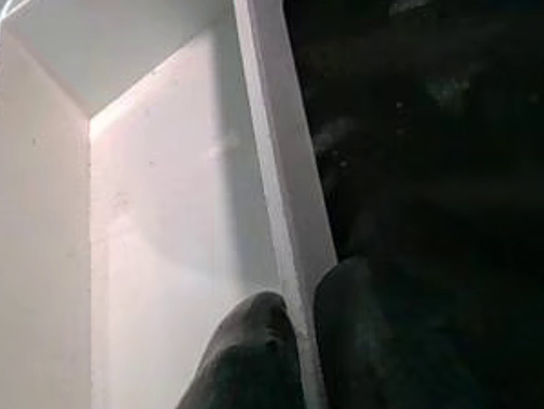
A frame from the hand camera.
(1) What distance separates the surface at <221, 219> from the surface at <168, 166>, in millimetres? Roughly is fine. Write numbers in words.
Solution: twenty millimetres
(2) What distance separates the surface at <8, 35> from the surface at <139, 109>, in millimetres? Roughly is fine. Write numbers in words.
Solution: thirty-one millimetres
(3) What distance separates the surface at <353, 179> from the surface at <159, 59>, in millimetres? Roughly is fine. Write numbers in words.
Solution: fifty-nine millimetres
